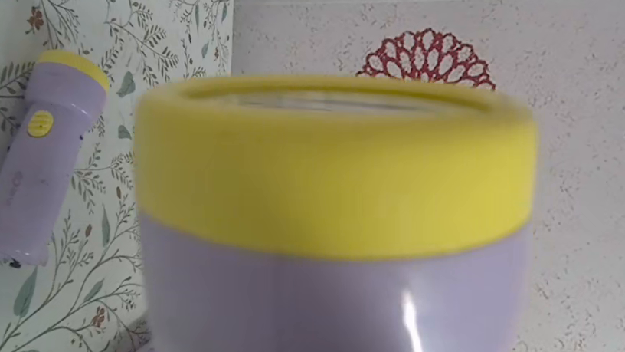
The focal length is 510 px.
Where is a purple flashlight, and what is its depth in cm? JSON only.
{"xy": [67, 89], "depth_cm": 30.4}
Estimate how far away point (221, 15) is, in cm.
62.9
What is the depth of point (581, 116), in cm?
69.8
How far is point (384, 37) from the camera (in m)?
0.747
